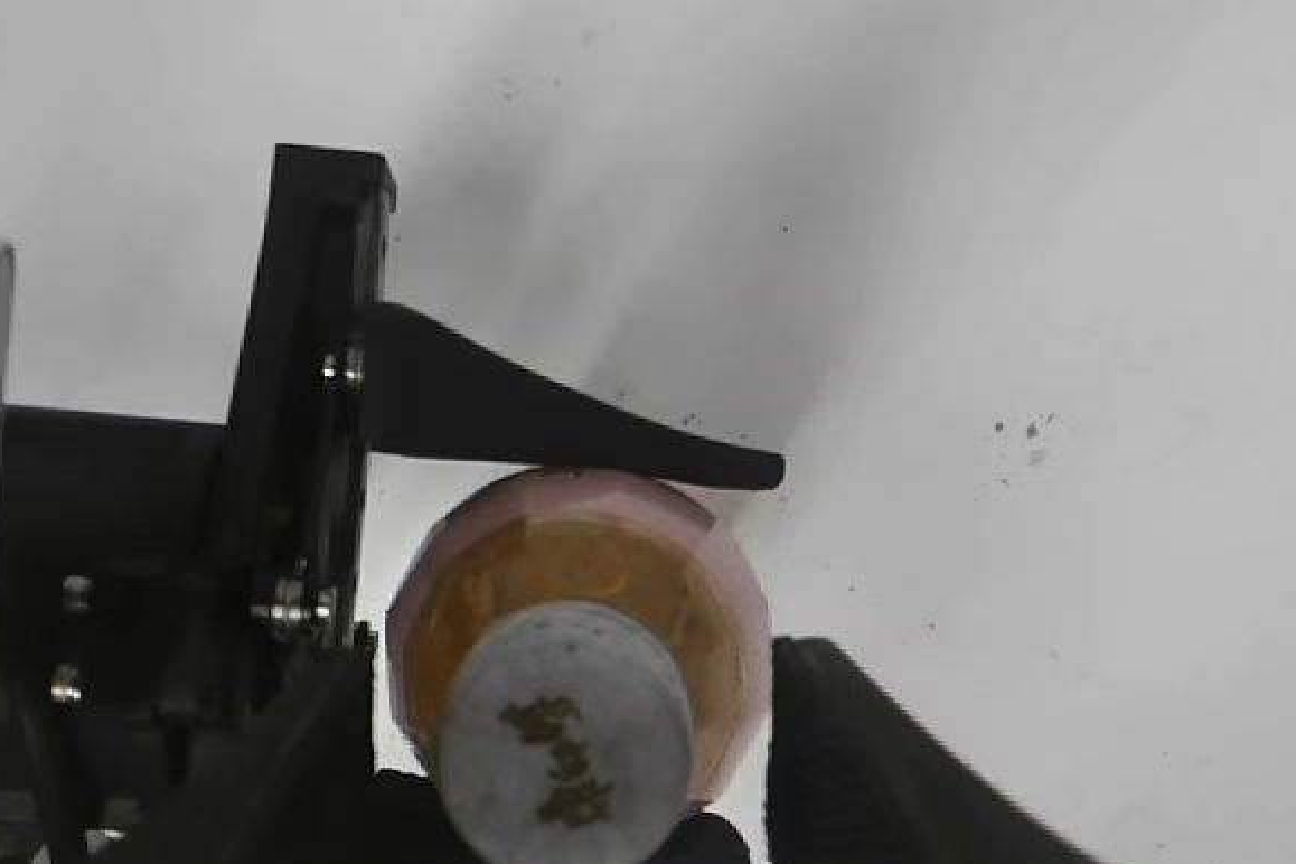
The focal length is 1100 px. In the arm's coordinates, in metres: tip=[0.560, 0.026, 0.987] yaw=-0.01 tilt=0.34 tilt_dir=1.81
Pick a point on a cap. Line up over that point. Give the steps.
Cap: at (558, 771)
Going straight down, the gripper lands at: (574, 727)
Offset right in the picture ≈ -0.001 m
Offset up in the picture ≈ -0.004 m
Picture right, in the arm's axes = (cos(yaw), sin(yaw)) = (cos(-0.01), sin(-0.01)) = (1.000, -0.010)
Picture up, in the arm's axes = (-sin(yaw), cos(yaw)) = (0.010, 1.000)
Move = offset right × picture right + offset up × picture up = -0.001 × (1.000, -0.010) + (-0.004) × (0.010, 1.000) = (-0.001, -0.004) m
New position = tip + move = (0.560, 0.026) + (-0.001, -0.004) = (0.559, 0.022) m
Distance to move = √((-0.001)² + (-0.004)²) = 0.004 m
Lined up to begin with (within 0.02 m)? 0.004 < 0.02, so yes
